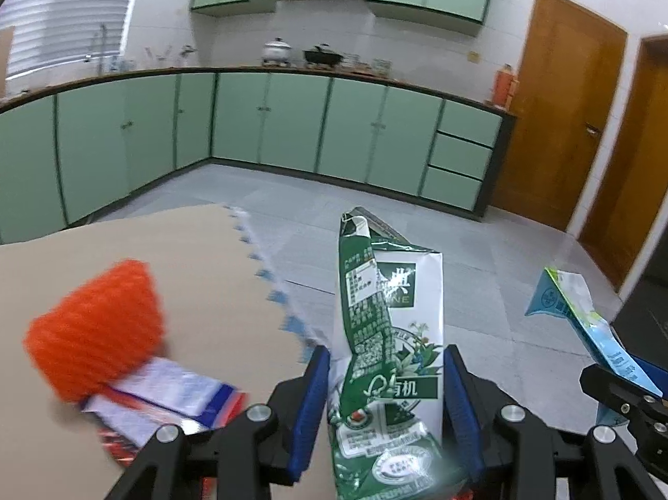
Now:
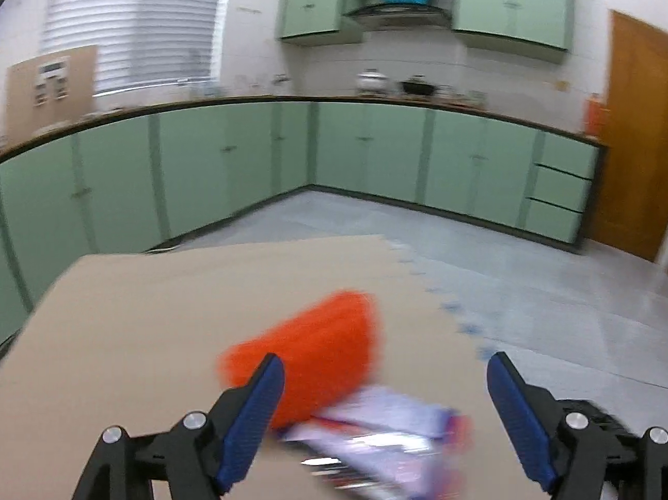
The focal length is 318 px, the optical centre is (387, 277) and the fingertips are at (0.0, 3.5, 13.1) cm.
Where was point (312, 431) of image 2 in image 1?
[104, 403]
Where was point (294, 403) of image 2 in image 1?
[83, 375]
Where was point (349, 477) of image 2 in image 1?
[127, 450]
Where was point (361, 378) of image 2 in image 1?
[151, 350]
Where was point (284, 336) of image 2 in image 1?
[61, 309]
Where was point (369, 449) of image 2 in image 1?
[141, 423]
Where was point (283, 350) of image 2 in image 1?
[57, 322]
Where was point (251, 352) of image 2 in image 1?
[41, 325]
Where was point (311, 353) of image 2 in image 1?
[79, 326]
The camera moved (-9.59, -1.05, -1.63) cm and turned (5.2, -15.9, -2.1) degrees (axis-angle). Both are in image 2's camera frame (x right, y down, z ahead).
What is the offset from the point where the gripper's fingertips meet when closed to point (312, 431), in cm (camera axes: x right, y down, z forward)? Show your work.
Match in image 1: (104, 403)
Lens distortion: too large to triangulate
Estimated depth ≈ 18.1 cm
Right of the camera ≈ -4.8 cm
Down from the camera ≈ 9.8 cm
From the fingertips = (right, down, depth) − fingertips = (-4.8, 9.8, 18.1) − (0.0, 3.5, 13.1) = (-4.8, 6.3, 5.0) cm
Is that point where the fingertips would close? no
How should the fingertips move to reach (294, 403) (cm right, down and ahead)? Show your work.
Match in image 1: (83, 375)
Lens distortion: too large to triangulate
Estimated depth ≈ 18.1 cm
Right of the camera ≈ -5.8 cm
Down from the camera ≈ 7.9 cm
From the fingertips = (right, down, depth) − fingertips = (-5.8, 7.9, 18.1) − (0.0, 3.5, 13.1) = (-5.8, 4.4, 5.0) cm
Is that point where the fingertips would close? no
